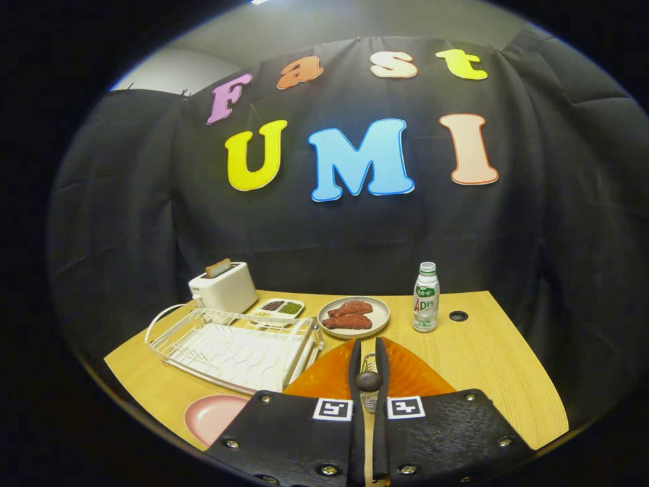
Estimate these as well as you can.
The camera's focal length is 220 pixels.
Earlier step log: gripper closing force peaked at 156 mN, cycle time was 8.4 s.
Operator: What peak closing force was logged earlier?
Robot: 156 mN
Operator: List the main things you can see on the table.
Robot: A toaster, a white wire rack, a sectioned tray, a plate with reddish-brown food, a bottle and a pink dish are on the table.
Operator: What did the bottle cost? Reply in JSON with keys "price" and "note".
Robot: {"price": null, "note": "can't tell the price from a photo"}
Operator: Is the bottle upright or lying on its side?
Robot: Standing upright
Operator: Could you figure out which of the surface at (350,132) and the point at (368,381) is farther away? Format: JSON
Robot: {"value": "surface at (350,132)"}
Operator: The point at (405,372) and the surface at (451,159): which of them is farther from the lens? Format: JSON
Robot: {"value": "surface at (451,159)"}
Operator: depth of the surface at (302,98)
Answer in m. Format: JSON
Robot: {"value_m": 0.692}
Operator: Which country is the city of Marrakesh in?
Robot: Marrakesh is in Morocco.
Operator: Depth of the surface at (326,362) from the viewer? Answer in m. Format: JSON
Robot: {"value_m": 0.106}
